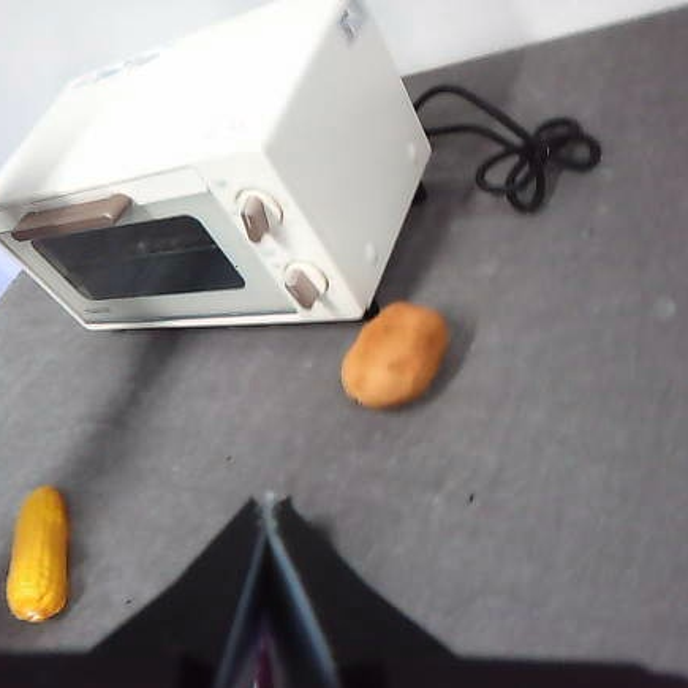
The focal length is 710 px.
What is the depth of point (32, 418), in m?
0.79
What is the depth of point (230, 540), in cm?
11.0
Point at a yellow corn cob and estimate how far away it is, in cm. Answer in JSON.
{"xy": [37, 573], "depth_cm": 58.0}
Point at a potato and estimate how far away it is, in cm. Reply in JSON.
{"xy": [396, 355], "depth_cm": 50.6}
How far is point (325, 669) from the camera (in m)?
0.08
